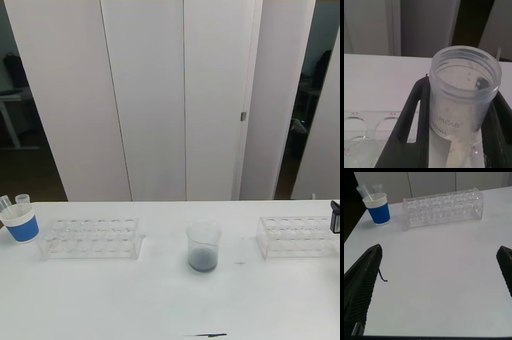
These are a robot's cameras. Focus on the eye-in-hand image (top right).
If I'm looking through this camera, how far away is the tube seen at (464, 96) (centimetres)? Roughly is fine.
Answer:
9 cm from the camera.
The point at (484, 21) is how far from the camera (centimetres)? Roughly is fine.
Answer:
Looks like 193 cm.
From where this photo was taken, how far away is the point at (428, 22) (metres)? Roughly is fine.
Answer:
That's 0.98 m.
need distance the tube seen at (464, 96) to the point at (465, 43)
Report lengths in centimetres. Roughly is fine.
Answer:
Roughly 163 cm.
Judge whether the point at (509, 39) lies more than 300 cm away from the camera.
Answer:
No
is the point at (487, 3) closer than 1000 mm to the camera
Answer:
No
